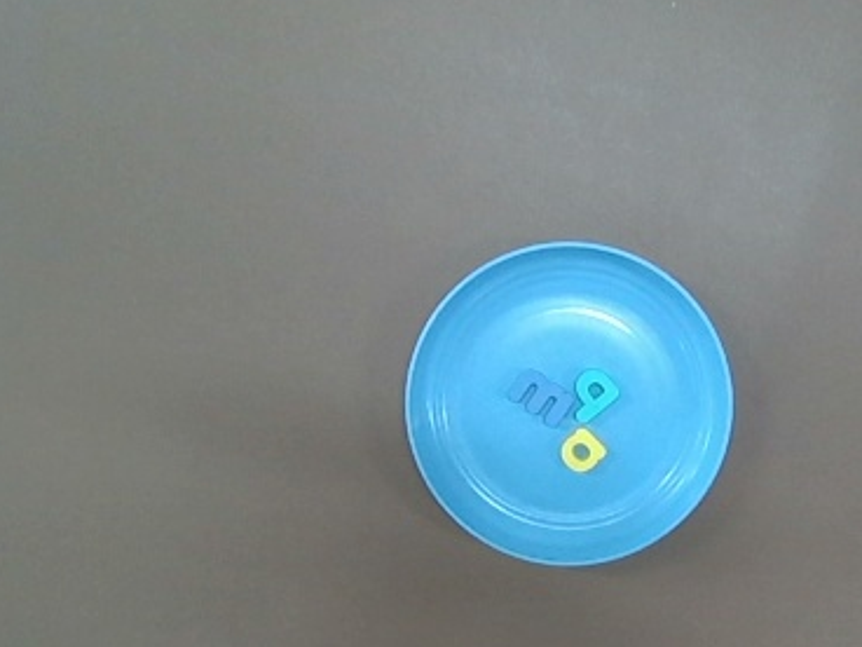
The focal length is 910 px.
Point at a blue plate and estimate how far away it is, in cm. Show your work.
Pixel: (572, 402)
Endpoints: (455, 518), (683, 289)
Apparent size = √((683 - 455)² + (518 - 289)²) = 323 px
Actual size ≈ 19.6 cm
Distance from the camera = focal length × actual size / apparent size = 910 × 19.6 / 323 = 55.2 cm
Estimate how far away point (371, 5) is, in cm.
52.6
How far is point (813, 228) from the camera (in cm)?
54.9
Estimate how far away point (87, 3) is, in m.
0.528
